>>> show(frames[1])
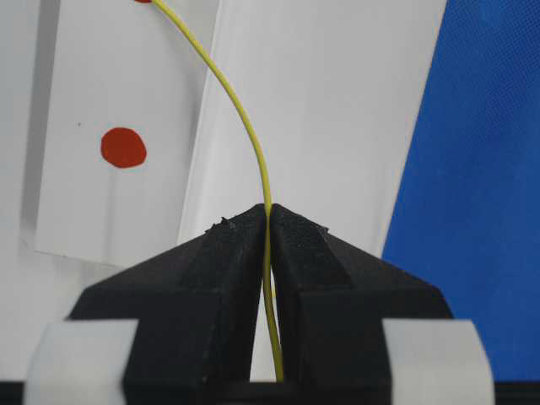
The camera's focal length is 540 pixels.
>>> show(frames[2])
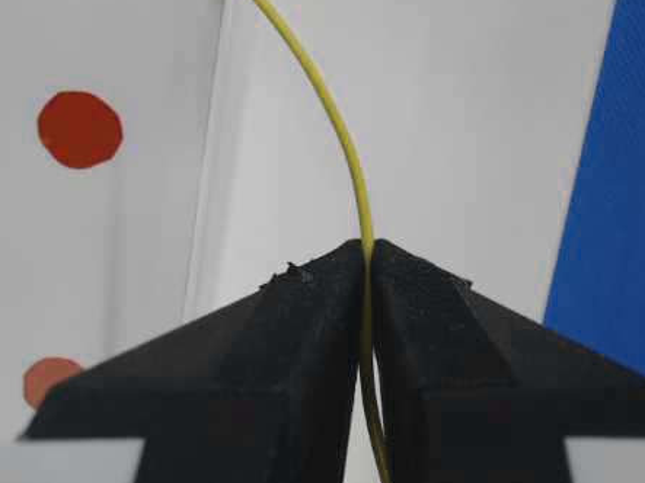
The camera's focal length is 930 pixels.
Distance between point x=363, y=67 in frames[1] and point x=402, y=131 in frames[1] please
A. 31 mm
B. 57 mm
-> A
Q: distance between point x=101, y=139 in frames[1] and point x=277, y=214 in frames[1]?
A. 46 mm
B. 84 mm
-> B
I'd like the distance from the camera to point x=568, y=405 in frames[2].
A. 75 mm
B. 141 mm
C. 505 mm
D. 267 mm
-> A
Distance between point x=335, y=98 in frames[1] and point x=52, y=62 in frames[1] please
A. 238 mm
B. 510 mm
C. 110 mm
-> C
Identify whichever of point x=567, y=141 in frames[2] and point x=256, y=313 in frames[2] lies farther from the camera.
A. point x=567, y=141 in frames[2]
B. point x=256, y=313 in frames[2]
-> A
